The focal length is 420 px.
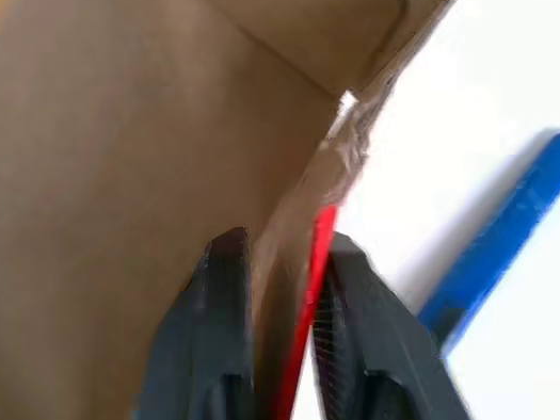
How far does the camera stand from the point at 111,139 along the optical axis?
12.8 centimetres

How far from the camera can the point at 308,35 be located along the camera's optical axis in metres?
0.137

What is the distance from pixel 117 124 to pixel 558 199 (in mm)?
178

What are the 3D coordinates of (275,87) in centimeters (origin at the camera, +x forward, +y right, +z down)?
(14.6, -0.2, -4.2)

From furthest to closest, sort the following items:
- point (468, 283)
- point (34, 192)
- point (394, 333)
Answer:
point (468, 283)
point (34, 192)
point (394, 333)

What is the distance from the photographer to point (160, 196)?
0.130 m

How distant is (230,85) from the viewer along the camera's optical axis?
0.144 metres

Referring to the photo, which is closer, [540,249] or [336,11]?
[336,11]

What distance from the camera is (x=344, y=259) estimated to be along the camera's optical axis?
73 mm

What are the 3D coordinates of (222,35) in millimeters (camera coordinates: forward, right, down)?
(144, -20, -61)

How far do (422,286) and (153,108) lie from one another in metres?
0.125

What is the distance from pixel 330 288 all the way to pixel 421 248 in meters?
0.119

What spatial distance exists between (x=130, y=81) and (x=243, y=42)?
4.1 cm

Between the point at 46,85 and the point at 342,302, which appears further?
the point at 46,85

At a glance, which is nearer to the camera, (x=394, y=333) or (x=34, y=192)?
(x=394, y=333)

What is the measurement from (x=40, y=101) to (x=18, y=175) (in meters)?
0.023

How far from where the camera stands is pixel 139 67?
13.7 centimetres

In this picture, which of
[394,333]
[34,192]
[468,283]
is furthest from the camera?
[468,283]

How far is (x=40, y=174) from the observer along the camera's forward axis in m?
0.120

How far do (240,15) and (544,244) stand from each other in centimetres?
15.1

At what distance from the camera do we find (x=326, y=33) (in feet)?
0.439

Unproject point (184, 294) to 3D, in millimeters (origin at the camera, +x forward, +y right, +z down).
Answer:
(66, -15, 13)

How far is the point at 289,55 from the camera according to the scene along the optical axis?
145 millimetres
